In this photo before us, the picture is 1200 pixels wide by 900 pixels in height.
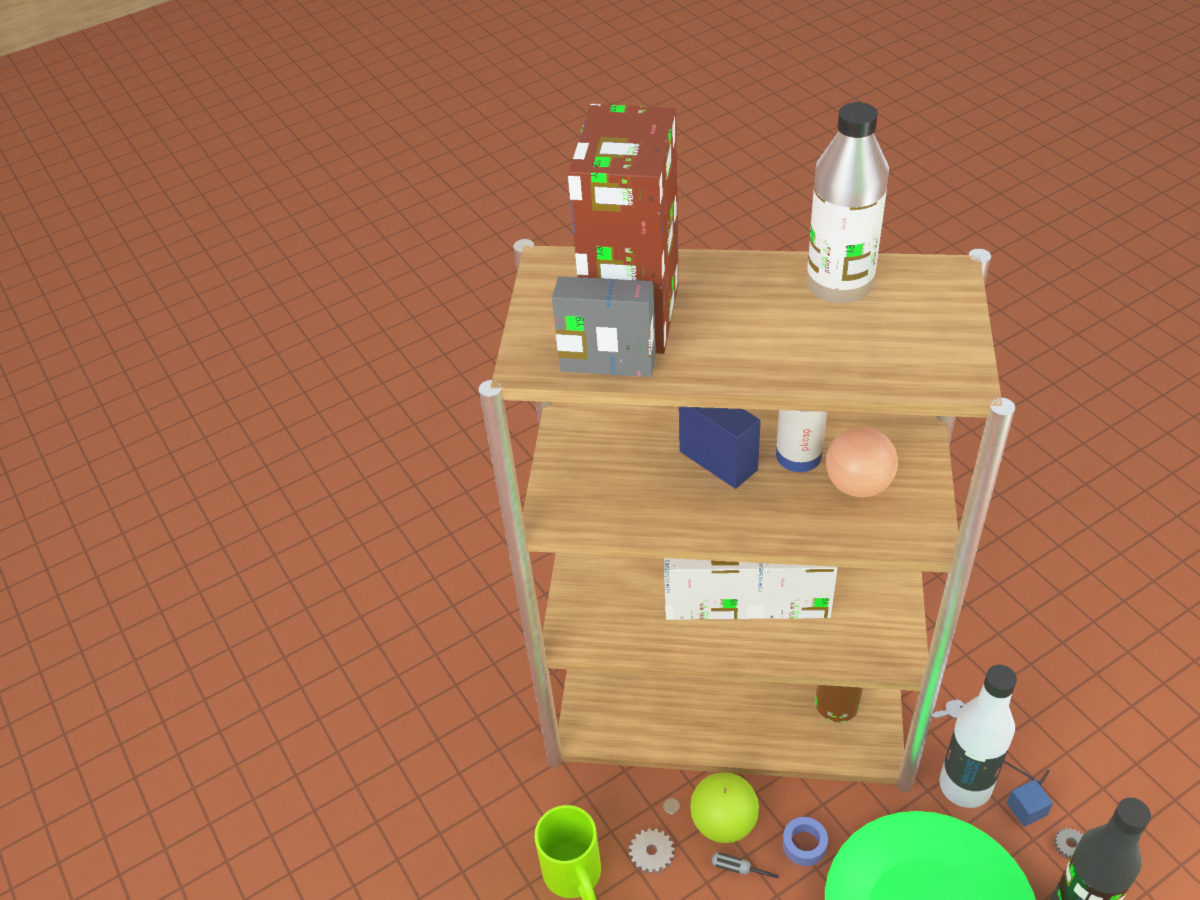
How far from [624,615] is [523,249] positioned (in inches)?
17.23

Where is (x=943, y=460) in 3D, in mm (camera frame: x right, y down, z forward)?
(337, 10, 1217)

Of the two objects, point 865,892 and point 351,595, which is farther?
point 351,595

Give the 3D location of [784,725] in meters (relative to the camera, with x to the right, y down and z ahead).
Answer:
(0.222, 0.331, 1.493)

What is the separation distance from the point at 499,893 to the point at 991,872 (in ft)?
1.780

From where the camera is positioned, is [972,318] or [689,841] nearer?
[972,318]

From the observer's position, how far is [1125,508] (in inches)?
66.96

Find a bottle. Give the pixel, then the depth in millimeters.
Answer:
[1106, 857], 1207 millimeters

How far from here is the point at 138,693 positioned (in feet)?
5.228

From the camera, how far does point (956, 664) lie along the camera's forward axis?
1551mm

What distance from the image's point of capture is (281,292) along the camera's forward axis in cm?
211.9

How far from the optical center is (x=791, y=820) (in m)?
1.426

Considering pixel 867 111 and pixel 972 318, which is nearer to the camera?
pixel 867 111

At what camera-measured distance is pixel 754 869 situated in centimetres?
137.9

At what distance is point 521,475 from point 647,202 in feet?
3.008

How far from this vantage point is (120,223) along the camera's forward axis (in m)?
2.280

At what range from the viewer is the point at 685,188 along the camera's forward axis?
2.250m

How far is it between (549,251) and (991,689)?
633mm

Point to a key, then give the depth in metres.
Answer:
(950,709), 1.506 metres
